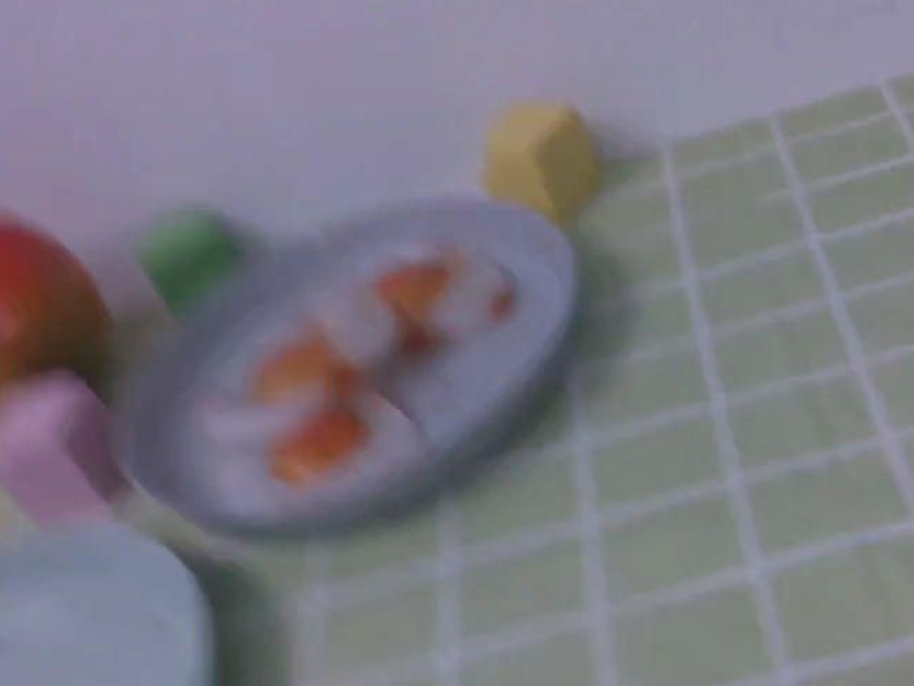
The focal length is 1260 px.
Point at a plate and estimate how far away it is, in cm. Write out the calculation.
Pixel: (475, 384)
Endpoints: (134, 482), (573, 262)
Apparent size = sqrt((573 - 134)**2 + (482 - 262)**2) = 491 px
Actual size ~ 17.9 cm
Distance = focal length * actual size / apparent size = 1260 * 17.9 / 491 = 45.9 cm
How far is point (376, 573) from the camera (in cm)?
40.5
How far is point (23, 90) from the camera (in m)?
0.541
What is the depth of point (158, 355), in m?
0.516
